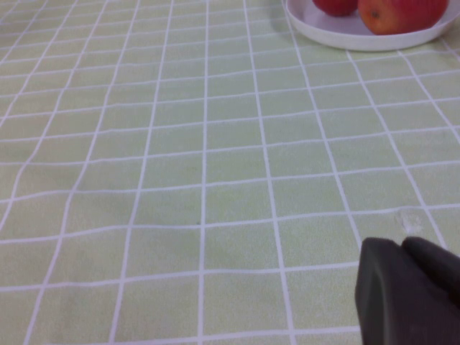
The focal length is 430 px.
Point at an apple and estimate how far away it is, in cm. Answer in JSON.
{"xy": [385, 17], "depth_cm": 40.9}
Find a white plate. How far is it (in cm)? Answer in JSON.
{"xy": [346, 32], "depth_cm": 46.3}
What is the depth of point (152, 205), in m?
0.308
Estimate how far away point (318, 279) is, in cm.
24.8
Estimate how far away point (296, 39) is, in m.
0.473
